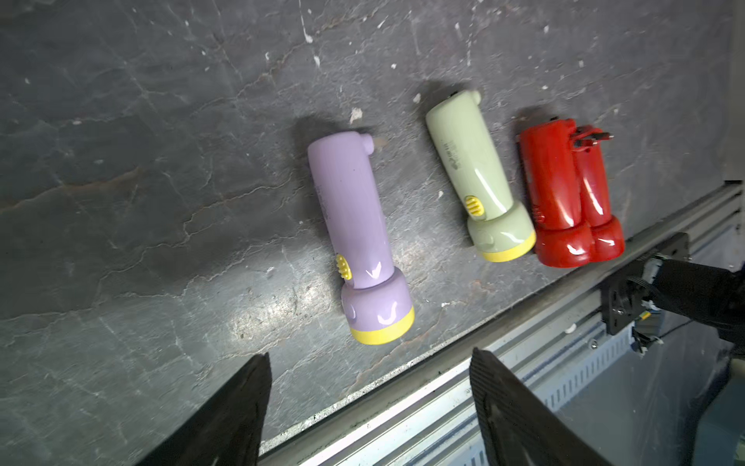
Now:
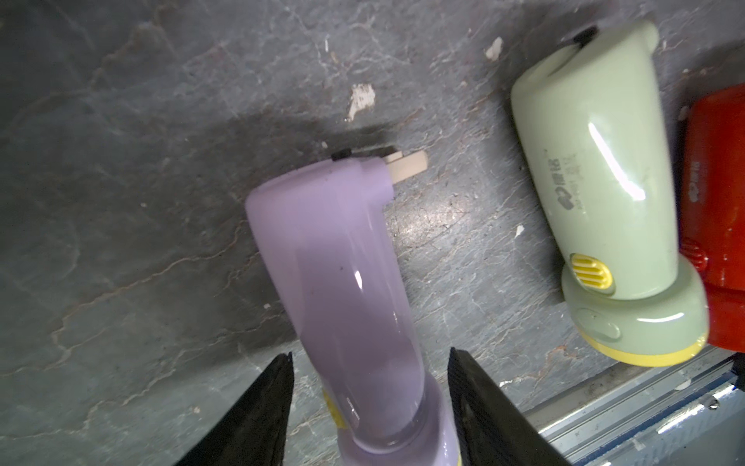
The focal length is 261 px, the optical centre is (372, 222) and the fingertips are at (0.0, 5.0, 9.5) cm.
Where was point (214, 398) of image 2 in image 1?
[263, 284]
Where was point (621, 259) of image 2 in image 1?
[483, 194]
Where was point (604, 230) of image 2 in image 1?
[473, 178]
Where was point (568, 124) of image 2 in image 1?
[448, 125]
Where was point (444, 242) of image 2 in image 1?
[399, 195]
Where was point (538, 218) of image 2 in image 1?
[450, 188]
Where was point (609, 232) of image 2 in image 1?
[475, 179]
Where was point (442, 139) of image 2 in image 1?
[395, 137]
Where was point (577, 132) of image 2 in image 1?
[452, 128]
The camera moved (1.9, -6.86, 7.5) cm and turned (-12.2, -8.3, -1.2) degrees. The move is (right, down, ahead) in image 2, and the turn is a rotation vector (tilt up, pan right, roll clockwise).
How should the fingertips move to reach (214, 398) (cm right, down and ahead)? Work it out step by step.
Same point in image 1: (263, 284)
Lens distortion: small
Without the rotation = (263, 284) rotated by (12.2, 8.3, 1.2) degrees = (307, 224)
Shift in y = 224 - 398 = -174 px
Pixels from centre = 224 - 222 = 2 px
Depth = (focal length * move down - pixels from centre * move ahead) / shift = (261 * (-6.86) - 2 * 7.5) / (-174) = (-1790.46 - 15) / (-174) = -1805.46 / (-174) = 10.4 cm
Right of the camera: about -6.3 cm
Down from the camera: about 6.6 cm
Offset = (right, down, depth) - fingertips = (-6.3, 6.6, 10.4) - (0.0, 5.0, 9.5) = (-6.3, 1.6, 0.9) cm
Between the fingers? no
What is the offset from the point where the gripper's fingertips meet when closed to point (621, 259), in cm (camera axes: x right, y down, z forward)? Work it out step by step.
Same point in image 1: (483, 194)
Lens distortion: small
Without the rotation = (483, 194) rotated by (12.2, 8.3, 1.2) degrees = (539, 134)
Shift in y = 134 - 259 = -125 px
Pixels from centre = 134 - 222 = -88 px
Depth = (focal length * move down - pixels from centre * move ahead) / shift = (261 * (-6.86) - (-88) * 7.5) / (-125) = (-1790.46 - (-660)) / (-125) = -1130.46 / (-125) = 9.0 cm
Right of the camera = (x - centre x) * depth / focal length = (621 - 372) * 9.0 / 261 = 8.6 cm
Down from the camera = (y - centre y) * depth / focal length = (259 - 222) * 9.0 / 261 = 1.3 cm
Offset = (right, down, depth) - fingertips = (8.6, 1.3, 9.0) - (0.0, 5.0, 9.5) = (8.6, -3.7, -0.5) cm
Between the fingers? no
